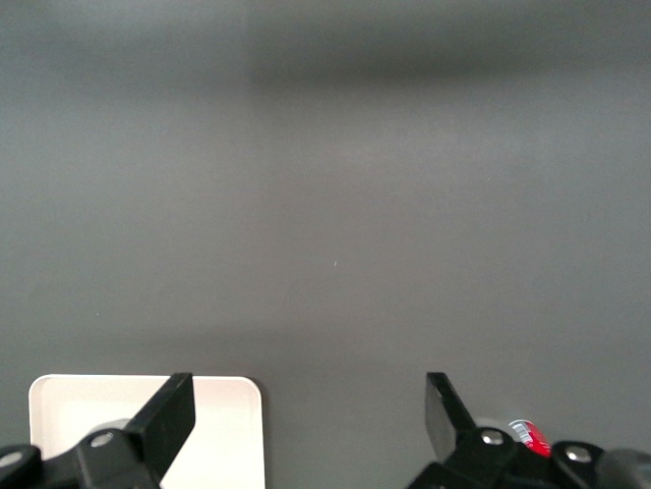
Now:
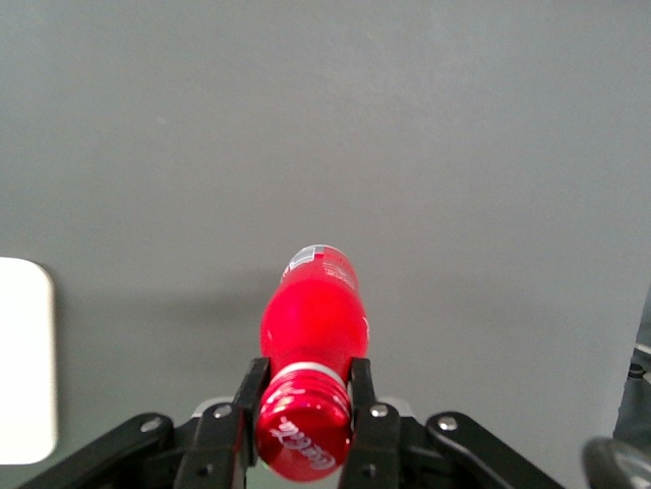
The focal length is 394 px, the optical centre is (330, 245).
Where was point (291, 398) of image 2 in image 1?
out of view
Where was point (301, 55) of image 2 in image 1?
[441, 208]
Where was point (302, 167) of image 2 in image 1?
[450, 290]
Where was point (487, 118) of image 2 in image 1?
[596, 231]
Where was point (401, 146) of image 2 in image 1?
[527, 263]
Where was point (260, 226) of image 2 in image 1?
[423, 338]
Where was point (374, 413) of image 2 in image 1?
on the gripper
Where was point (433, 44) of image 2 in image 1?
[542, 182]
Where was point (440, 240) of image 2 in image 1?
[570, 333]
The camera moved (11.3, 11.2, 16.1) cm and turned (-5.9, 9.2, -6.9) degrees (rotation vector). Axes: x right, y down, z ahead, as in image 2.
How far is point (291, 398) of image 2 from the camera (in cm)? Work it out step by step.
In image 1: out of view, so can't triangulate
Depth by eye ≈ 11.9 cm
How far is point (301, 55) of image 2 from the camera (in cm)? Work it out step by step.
In image 1: (441, 208)
Lens distortion: small
Corrected for the turn = (441, 208) rotated by (5.9, -9.2, 6.9) degrees = (382, 178)
Parallax in y = 178 − 55 = 123 px
Pixels from centre = 178 − 245 = -67 px
Depth = (focal length × move down − pixels from centre × move ahead) / parallax = (394 × 11.2 − (-67) × 16.1) / 123 = (4412.8 − (-1078.7)) / 123 = 5491.5 / 123 = 44.6 cm
